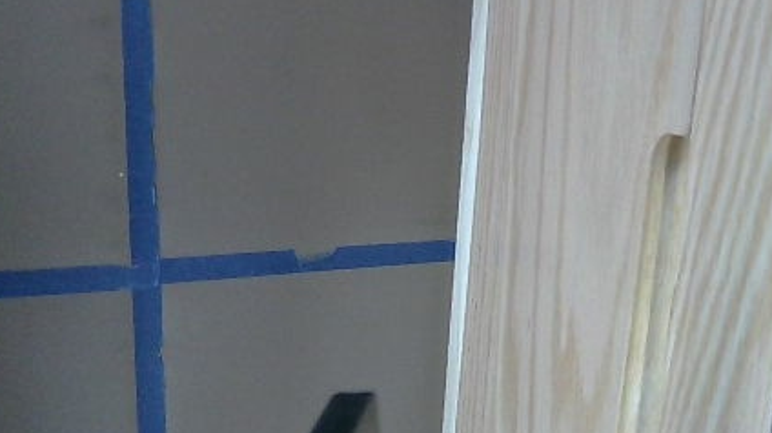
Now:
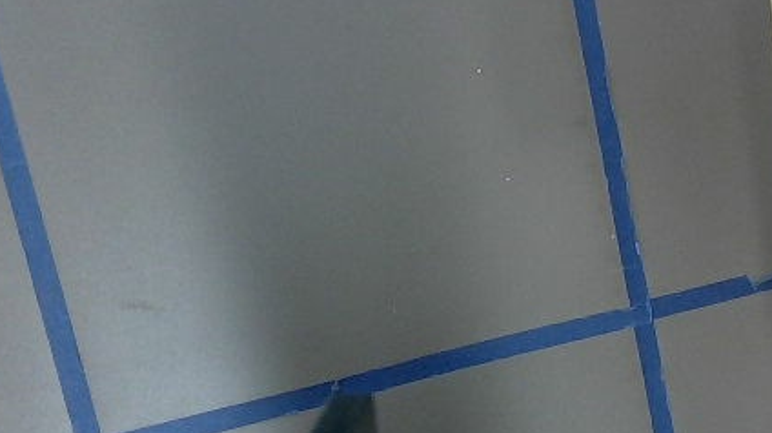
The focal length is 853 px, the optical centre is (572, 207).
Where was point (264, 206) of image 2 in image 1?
out of view
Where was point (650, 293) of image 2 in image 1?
[162, 252]
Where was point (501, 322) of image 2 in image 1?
out of view
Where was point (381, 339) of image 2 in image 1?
out of view
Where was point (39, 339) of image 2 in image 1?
out of view
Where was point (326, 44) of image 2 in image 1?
out of view
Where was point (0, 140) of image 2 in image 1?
out of view
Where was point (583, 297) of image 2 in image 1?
[66, 242]
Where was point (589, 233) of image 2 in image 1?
[88, 164]
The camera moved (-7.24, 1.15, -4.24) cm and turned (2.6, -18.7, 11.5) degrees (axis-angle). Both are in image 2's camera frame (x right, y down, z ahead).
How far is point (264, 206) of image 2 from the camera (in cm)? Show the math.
In image 1: out of view, so can't triangulate
Estimated depth: about 35.4 cm
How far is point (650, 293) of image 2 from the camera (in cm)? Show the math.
In image 1: (162, 252)
Lens distortion: small
With the camera's turn undone = (162, 252) rotated by (-2.6, 18.7, -11.5) degrees = (484, 333)
Disparity in x = 484 - 650 = -166 px
Pixels from centre = 484 - 572 = -88 px
Depth = (focal length * move right - pixels from centre * move ahead) / disparity = (853 * (-7.24) - (-88) * (-4.24)) / (-166) = (-6175.72 - 373.12) / (-166) = -6548.84 / (-166) = 39.5 cm
